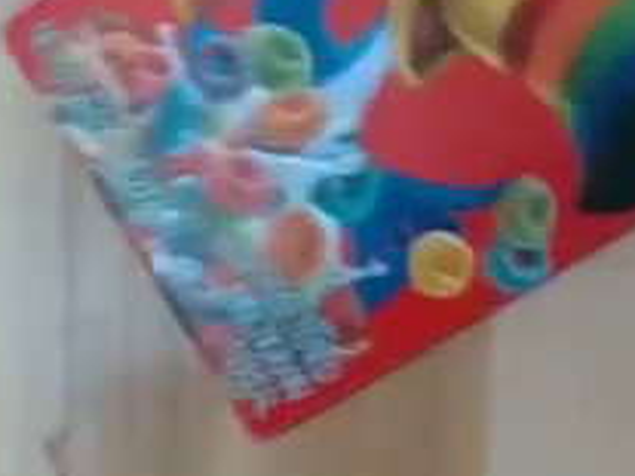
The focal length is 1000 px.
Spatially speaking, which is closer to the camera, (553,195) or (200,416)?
(553,195)

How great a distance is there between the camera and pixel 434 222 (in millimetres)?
141

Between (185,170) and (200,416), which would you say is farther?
(200,416)

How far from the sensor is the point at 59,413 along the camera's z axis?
0.18m

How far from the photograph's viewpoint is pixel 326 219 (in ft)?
0.46

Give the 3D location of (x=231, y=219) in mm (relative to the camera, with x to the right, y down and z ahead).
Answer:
(-12, -3, 142)

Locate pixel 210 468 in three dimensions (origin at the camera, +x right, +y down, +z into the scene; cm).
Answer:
(-2.0, 4.2, 18.0)

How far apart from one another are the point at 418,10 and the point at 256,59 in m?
0.02

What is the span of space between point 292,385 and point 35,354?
6.5 cm

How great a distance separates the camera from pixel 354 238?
0.462 ft

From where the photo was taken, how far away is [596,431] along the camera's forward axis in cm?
17.8

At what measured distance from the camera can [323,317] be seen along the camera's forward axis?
0.462 ft

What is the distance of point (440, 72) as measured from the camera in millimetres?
141

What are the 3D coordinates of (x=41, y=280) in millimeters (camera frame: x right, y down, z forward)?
(-52, 8, 183)

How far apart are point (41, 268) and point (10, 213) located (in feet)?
0.04

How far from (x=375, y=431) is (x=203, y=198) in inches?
2.40

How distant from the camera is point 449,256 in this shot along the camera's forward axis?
140mm

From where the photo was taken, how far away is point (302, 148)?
14.1 centimetres

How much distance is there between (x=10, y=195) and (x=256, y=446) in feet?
0.22

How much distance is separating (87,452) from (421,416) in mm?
61
